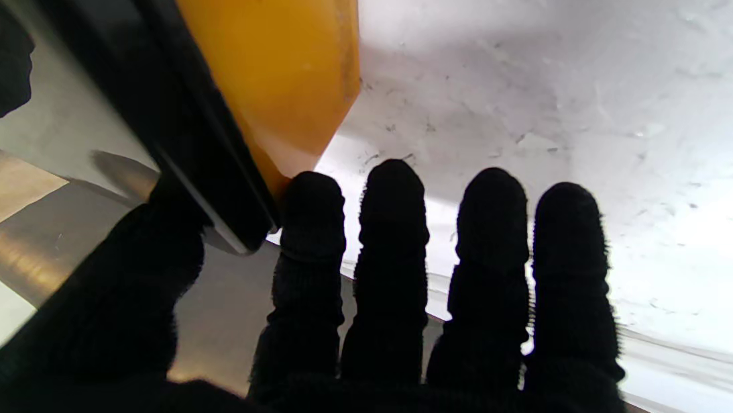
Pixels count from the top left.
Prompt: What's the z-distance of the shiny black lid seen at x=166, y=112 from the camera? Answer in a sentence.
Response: Measured from the camera, the shiny black lid seen at x=166, y=112 is 5.7 centimeters away.

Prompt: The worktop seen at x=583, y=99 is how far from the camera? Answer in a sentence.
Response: The range from the camera to the worktop seen at x=583, y=99 is 10.3 centimeters.

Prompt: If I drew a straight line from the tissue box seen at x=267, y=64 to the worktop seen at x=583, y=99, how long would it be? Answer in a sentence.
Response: The tissue box seen at x=267, y=64 and the worktop seen at x=583, y=99 sit about 8.6 centimeters from each other.

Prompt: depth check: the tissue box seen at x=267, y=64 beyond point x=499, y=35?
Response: no

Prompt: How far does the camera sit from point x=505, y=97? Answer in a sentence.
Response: Judging by eye, point x=505, y=97 is 11.4 centimeters from the camera.

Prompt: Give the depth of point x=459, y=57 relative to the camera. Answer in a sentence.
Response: Along the camera's viewing axis, point x=459, y=57 is 11.0 centimeters out.

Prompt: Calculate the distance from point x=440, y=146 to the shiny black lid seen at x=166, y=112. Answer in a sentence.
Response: A string stretched from point x=440, y=146 to the shiny black lid seen at x=166, y=112 would measure 11.0 centimeters.

